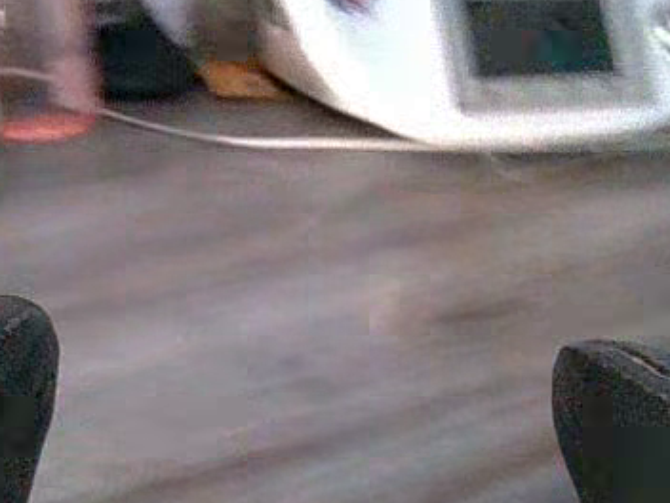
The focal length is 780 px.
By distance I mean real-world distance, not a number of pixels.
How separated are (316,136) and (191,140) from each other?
0.07m

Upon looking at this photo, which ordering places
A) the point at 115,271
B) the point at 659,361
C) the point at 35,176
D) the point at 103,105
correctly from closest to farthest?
the point at 659,361, the point at 115,271, the point at 35,176, the point at 103,105

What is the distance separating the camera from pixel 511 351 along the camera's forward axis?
0.898 feet

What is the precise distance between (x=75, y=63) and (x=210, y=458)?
32.2 cm

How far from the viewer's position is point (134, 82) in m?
0.50

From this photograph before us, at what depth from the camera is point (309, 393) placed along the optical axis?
9.62 inches

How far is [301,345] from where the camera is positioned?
268mm

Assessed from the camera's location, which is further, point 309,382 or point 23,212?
point 23,212

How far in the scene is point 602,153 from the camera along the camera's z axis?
0.45 metres

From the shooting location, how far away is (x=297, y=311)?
28.8 cm

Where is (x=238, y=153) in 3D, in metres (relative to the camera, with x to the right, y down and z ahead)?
(-0.054, -0.054, 0.431)

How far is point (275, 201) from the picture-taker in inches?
14.85

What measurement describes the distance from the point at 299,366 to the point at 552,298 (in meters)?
0.11

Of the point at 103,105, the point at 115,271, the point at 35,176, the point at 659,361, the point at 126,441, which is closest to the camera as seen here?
the point at 659,361

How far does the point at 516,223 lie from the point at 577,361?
0.27 metres

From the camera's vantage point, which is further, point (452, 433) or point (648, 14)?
point (648, 14)

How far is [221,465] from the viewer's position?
0.696 feet

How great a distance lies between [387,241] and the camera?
0.34m

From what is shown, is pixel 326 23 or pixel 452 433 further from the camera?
pixel 326 23

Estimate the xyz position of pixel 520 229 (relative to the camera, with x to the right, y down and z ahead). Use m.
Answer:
(0.083, -0.009, 0.364)

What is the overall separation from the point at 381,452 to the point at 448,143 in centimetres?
23.2

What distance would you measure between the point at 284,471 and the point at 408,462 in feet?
0.12

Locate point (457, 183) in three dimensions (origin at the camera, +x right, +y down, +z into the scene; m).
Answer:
(0.061, -0.034, 0.406)
